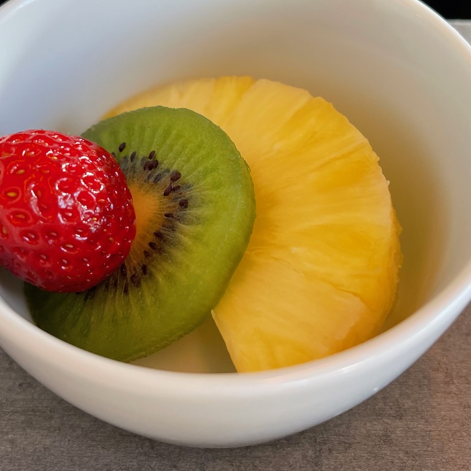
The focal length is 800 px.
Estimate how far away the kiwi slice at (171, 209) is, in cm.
13.9
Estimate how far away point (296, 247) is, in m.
0.14
